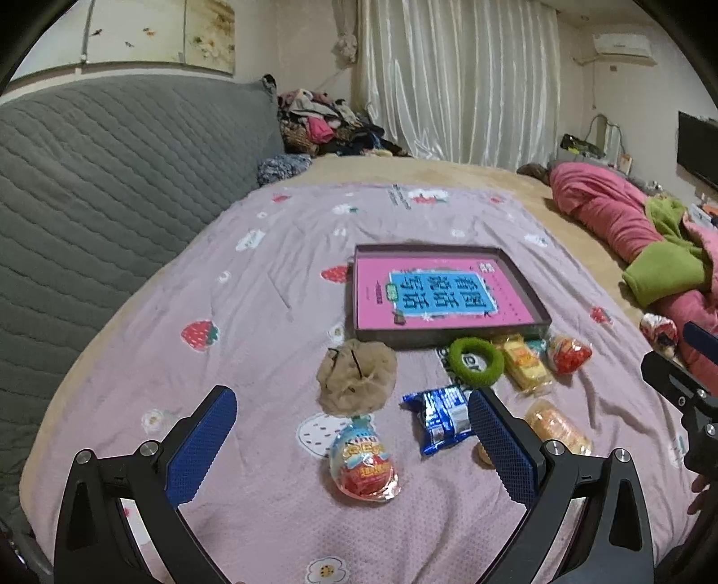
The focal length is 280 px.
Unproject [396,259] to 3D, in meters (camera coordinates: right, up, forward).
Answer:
(0.081, 0.093, 0.526)

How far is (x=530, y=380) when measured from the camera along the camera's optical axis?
270 millimetres

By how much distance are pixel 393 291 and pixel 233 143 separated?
0.978 m

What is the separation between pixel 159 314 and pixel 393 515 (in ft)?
1.488

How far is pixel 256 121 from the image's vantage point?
1114mm

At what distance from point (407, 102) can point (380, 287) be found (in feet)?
7.813

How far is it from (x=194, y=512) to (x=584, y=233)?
1168 mm

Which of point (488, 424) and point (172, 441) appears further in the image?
point (488, 424)

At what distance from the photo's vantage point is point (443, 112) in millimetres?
1994

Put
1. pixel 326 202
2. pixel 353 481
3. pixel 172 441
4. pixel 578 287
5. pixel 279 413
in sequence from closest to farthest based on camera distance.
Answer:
pixel 172 441 → pixel 353 481 → pixel 279 413 → pixel 578 287 → pixel 326 202

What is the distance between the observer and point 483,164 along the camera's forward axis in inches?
91.39

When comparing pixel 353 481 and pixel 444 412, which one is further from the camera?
pixel 444 412

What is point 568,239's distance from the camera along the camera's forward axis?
636 mm

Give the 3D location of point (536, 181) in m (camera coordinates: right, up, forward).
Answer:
(1.093, 0.759, 1.280)

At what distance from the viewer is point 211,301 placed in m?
0.425

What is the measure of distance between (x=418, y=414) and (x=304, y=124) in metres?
1.867

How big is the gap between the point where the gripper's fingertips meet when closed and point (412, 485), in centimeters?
16.1

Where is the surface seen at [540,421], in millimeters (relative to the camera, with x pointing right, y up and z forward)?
(191, -116, 220)

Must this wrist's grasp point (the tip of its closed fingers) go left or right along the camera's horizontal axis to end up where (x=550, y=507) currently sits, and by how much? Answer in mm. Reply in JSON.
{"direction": "right", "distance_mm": 48}

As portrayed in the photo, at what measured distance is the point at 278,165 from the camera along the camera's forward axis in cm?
115.6

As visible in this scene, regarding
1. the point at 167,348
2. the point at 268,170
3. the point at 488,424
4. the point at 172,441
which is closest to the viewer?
the point at 172,441

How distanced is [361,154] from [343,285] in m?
1.539

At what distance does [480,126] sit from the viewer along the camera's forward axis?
208.0cm

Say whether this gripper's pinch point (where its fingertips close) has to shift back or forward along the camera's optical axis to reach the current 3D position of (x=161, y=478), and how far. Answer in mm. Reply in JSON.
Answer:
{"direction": "back", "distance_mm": 80}

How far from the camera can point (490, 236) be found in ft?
1.933

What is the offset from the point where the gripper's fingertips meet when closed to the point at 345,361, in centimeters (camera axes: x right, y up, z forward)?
(-0.9, -2.1, 15.4)

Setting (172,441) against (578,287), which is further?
(578,287)
